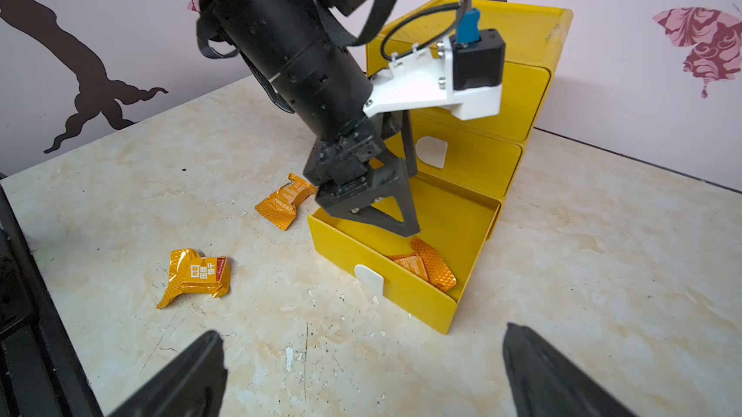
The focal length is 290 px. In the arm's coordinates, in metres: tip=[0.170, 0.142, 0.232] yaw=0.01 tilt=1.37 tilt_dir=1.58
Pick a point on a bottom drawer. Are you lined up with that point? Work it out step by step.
Bottom drawer: at (456, 213)
Spot straight below the gripper: below the picture
Error right in the picture ≈ 0.125 m
Error up in the picture ≈ 0.266 m
Picture right, in the arm's axes = (cos(yaw), sin(yaw)) = (cos(0.01), sin(0.01)) = (1.000, 0.010)
Picture up, in the arm's axes = (-sin(yaw), cos(yaw)) = (-0.010, 1.000)
Move = error right * picture right + error up * picture up = 0.125 * (1.000, 0.010) + 0.266 * (-0.010, 1.000) = (0.122, 0.267) m
New position = tip + move = (0.170, 0.142) + (0.122, 0.267) = (0.292, 0.409) m
Distance to move = sqrt(0.122^2 + 0.267^2) = 0.294 m
Lined up (within 0.02 m)? 0.294 >= 0.02, so no
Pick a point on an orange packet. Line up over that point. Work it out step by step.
Orange packet: at (197, 275)
Spot straight below the gripper: below the picture
Error right in the picture ≈ -0.205 m
Error up in the picture ≈ 0.160 m
Picture right, in the arm's axes = (cos(yaw), sin(yaw)) = (cos(0.01), sin(0.01)) = (1.000, 0.010)
Picture up, in the arm's axes = (-sin(yaw), cos(yaw)) = (-0.010, 1.000)
Move = error right * picture right + error up * picture up = -0.205 * (1.000, 0.010) + 0.160 * (-0.010, 1.000) = (-0.207, 0.158) m
New position = tip + move = (0.170, 0.142) + (-0.207, 0.158) = (-0.037, 0.300) m
Distance to move = sqrt((-0.207)^2 + 0.158^2) = 0.260 m
Lined up already (within 0.02 m)? 0.260 >= 0.02, so no
